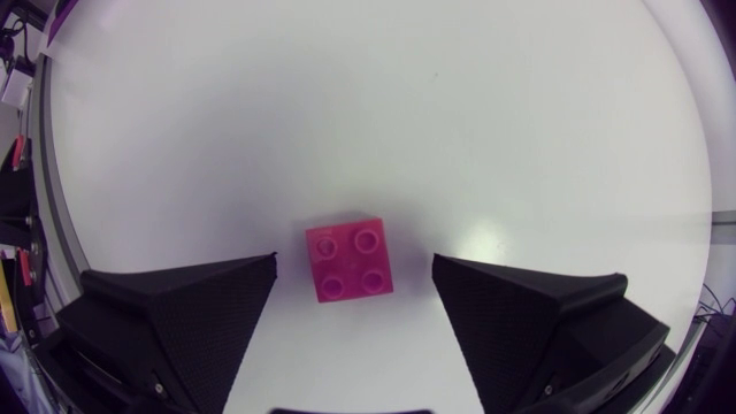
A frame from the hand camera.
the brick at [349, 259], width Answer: 3.2 centimeters
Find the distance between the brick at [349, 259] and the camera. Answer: 10.6 centimeters
